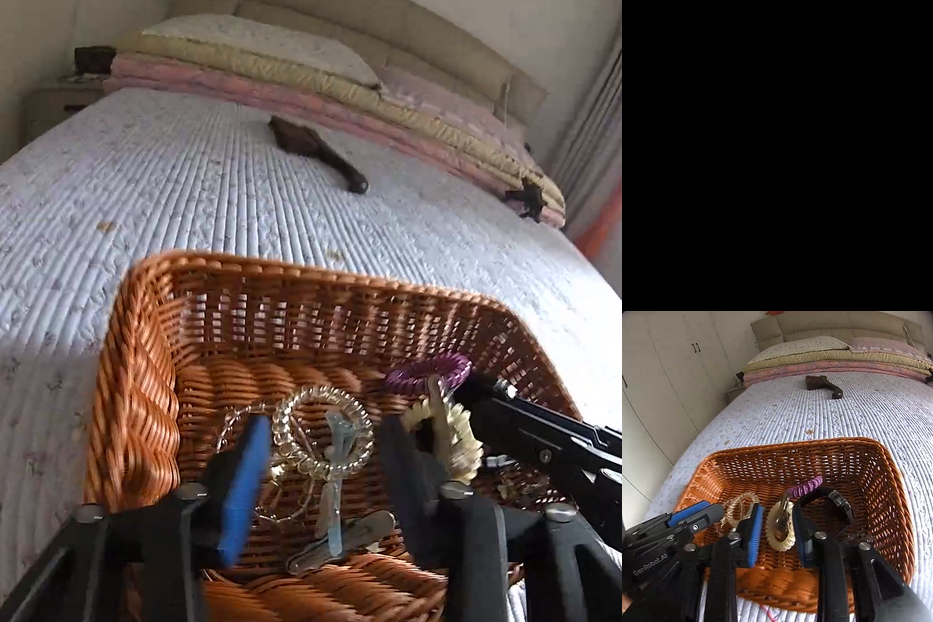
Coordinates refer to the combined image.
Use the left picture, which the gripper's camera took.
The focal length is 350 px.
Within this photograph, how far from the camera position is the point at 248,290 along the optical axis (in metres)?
0.194

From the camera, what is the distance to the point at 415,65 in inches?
48.73

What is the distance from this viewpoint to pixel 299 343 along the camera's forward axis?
218mm

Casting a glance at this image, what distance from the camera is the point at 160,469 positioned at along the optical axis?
124 mm

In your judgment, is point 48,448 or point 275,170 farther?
point 275,170

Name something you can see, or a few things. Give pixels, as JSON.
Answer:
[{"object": "thin chain", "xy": [235, 423]}]

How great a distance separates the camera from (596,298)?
0.731m

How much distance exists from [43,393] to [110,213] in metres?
0.194

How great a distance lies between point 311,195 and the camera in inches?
18.03

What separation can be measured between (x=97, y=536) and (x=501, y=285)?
537 mm

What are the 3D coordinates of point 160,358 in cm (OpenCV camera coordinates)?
(-7.5, 2.3, 16.5)

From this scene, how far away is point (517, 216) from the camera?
3.294 feet

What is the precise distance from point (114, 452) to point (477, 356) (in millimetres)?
266

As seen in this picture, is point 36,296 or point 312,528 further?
point 36,296

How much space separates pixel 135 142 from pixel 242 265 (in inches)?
15.25

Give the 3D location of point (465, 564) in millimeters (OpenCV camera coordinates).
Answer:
(28, 47, 49)

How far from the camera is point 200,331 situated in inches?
7.71

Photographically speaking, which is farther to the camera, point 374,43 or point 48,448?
point 374,43
